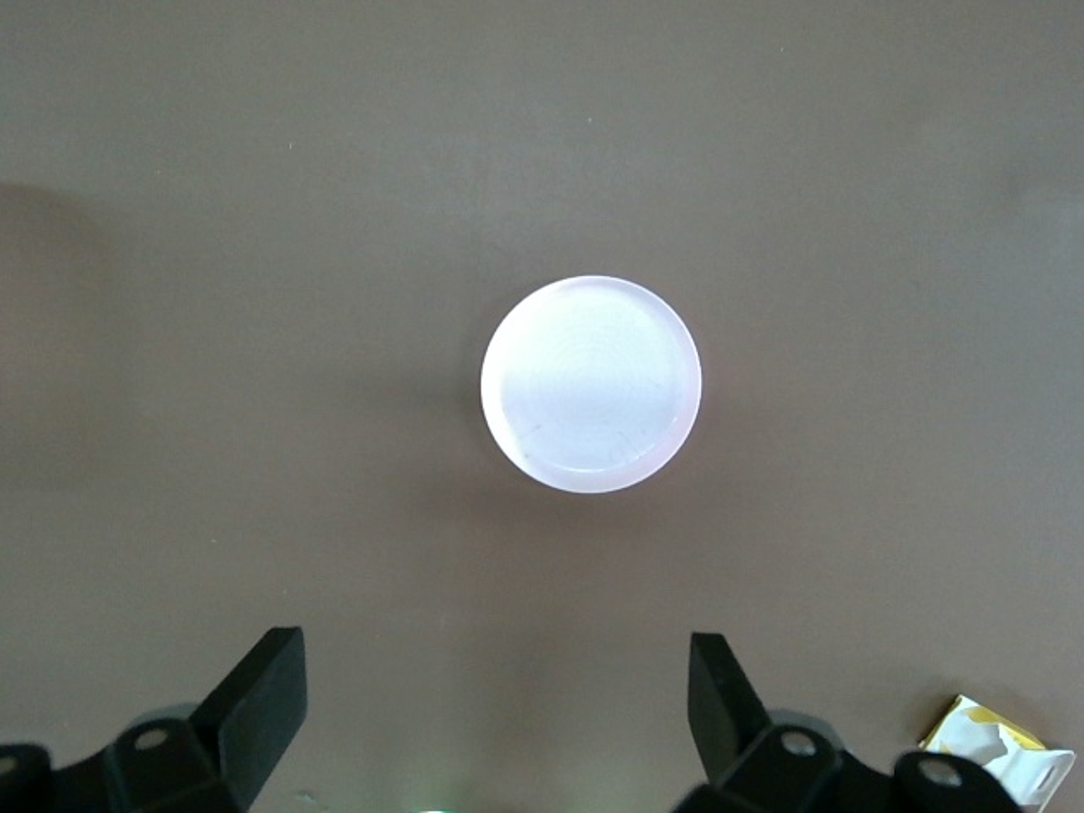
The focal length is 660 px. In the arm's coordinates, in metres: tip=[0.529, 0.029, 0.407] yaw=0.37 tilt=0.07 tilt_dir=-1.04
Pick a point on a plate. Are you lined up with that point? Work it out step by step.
Plate: pixel (593, 363)
Spot straight below the gripper: (523, 392)
Gap right in the picture: about 0.061 m
Gap up in the picture: about 0.025 m
Picture right, in the arm's axes = (cos(yaw), sin(yaw)) = (cos(0.37), sin(0.37)) = (0.932, 0.362)
Picture up, in the arm's axes = (-sin(yaw), cos(yaw)) = (-0.362, 0.932)
Move = gap right * picture right + gap up * picture up = 0.061 * (0.932, 0.362) + 0.025 * (-0.362, 0.932) = (0.048, 0.045) m
Target = tip + move = (0.529, 0.029) + (0.048, 0.045) = (0.577, 0.074) m
Distance to move = sqrt(0.048^2 + 0.045^2) = 0.066 m
Lined up (within 0.02 m)? 0.066 >= 0.02, so no
